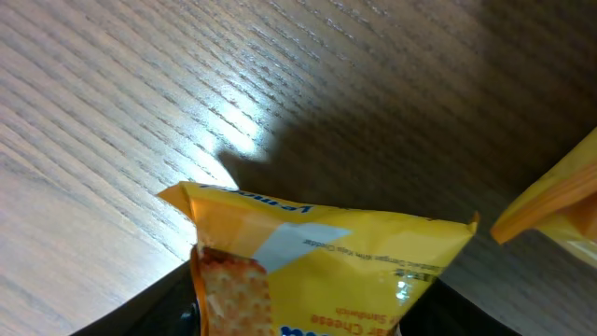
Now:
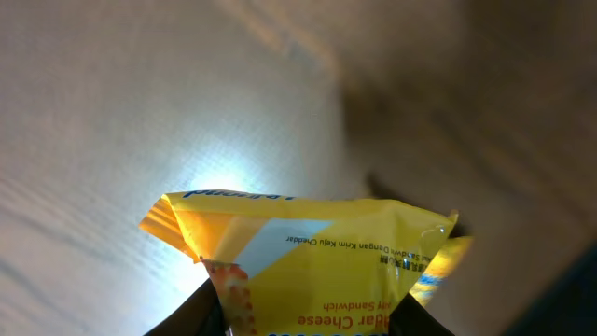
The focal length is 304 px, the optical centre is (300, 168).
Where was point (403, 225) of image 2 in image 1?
moved
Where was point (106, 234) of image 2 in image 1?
[25, 124]
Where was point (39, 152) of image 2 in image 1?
out of view
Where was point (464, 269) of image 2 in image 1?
out of view
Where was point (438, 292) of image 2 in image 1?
out of view
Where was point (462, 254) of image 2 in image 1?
out of view
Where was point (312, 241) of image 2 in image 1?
moved
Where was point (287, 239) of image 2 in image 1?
moved
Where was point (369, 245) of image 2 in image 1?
moved
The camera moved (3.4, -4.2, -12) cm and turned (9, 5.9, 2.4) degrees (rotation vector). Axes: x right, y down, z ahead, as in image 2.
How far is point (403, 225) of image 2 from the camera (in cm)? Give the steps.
Match in image 1: it moved, so can't triangulate
Depth by eye ~ 6.7 cm
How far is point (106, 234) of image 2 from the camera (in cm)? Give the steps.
Match in image 1: (25, 124)
Lens distortion: small
With the camera's turn undone = (25, 124) rotated by (-9, -5.9, -2.4) degrees = (-36, 183)
Parallax in x = -36 - 106 = -142 px
Pixels from centre = -36 - 300 = -336 px
Depth = (focal length * move right - pixels from centre * move ahead) / parallax = (304 * 3.4 - (-336) * (-12)) / (-142) = (1033.6 - 4032) / (-142) = -2998.4 / (-142) = 21.1 cm
